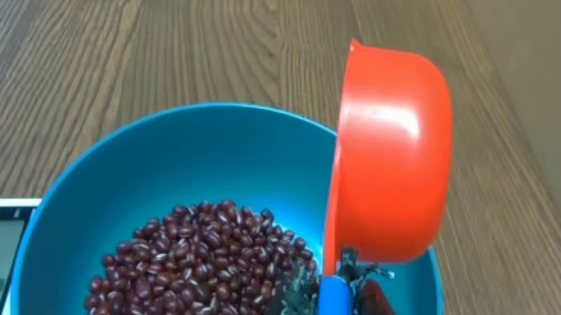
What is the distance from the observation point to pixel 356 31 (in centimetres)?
50.5

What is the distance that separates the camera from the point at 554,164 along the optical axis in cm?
43.1

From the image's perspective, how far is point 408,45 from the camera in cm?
51.7

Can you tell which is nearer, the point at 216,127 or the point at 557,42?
the point at 216,127

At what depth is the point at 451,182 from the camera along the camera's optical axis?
1.335 feet

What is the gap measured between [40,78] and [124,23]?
0.087 metres

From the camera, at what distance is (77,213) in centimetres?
22.6

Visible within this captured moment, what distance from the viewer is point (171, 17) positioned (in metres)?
0.442

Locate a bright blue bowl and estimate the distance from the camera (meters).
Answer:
(92, 185), 0.229 meters

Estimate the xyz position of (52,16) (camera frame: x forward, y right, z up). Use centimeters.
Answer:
(40.7, -17.7, 11.2)

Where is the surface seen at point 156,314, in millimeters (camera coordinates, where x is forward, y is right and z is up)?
(240, -55, -71)

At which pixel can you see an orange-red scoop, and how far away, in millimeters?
(389, 172), 118 millimeters

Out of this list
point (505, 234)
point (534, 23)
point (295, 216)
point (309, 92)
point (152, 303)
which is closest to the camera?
point (152, 303)

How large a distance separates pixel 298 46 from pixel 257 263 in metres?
0.255

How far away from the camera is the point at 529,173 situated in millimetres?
439

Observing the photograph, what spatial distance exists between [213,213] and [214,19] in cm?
23.7

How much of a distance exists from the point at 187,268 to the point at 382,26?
367 millimetres

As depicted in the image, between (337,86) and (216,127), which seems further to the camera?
(337,86)

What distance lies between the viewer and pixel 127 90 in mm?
380
